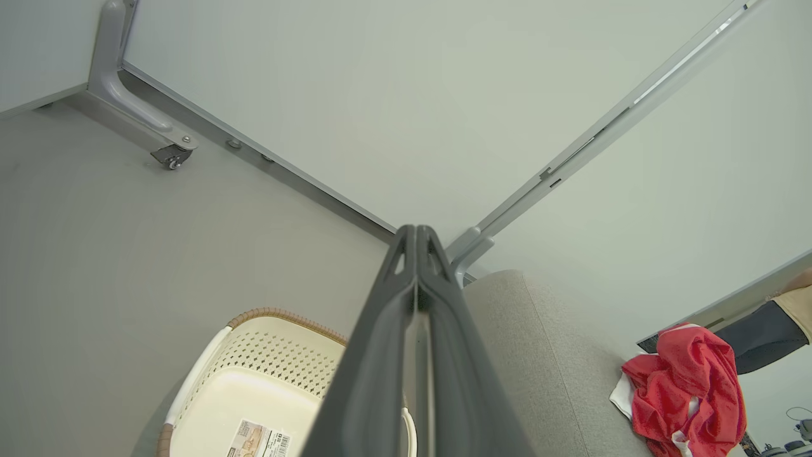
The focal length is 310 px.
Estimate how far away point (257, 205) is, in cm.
75.0
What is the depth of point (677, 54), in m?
0.66
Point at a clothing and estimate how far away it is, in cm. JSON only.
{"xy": [688, 396], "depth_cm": 44.8}
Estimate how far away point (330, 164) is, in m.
0.81
